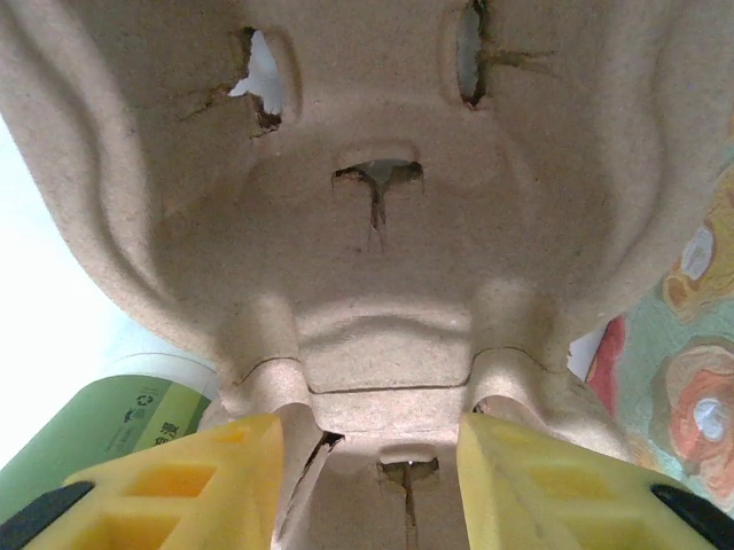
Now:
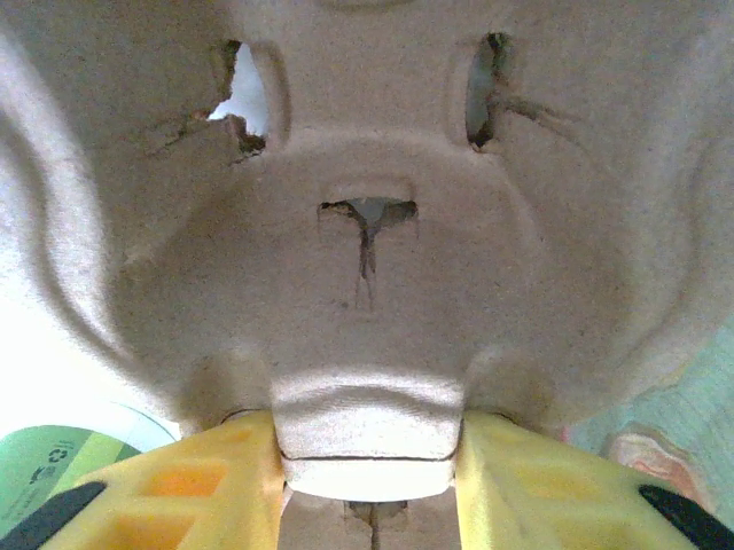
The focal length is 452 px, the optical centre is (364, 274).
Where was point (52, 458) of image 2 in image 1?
[140, 402]
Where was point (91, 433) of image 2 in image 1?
[171, 383]
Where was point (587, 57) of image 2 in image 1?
out of view
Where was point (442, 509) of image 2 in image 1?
hidden
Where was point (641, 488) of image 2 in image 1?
on the gripper
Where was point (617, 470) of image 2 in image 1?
on the gripper
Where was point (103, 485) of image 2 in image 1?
on the gripper
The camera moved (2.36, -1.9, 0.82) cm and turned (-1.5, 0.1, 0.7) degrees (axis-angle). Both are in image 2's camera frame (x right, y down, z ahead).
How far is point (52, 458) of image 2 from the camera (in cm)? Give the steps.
Same point in image 1: (140, 402)
Lens distortion: small
Without the rotation = (140, 402) rotated by (1.5, -0.1, -0.7) degrees = (142, 392)
Disparity in x = 142 - 52 = 90 px
Pixels from centre = 142 - 364 = -222 px
Depth = (focal length × move right - pixels from centre × move ahead) / disparity = (452 × 2.36 - (-222) × 0.82) / 90 = (1066.72 - (-182.04)) / 90 = 1248.76 / 90 = 13.9 cm
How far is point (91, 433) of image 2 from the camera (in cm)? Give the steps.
Same point in image 1: (171, 383)
Lens distortion: small
Without the rotation = (171, 383) rotated by (1.5, -0.1, -0.7) degrees = (172, 373)
Disparity in x = 172 - 91 = 81 px
Pixels from centre = 172 - 364 = -192 px
Depth = (focal length × move right - pixels from centre × move ahead) / disparity = (452 × 2.36 - (-192) × 0.82) / 81 = (1066.72 - (-157.44)) / 81 = 1224.16 / 81 = 15.1 cm
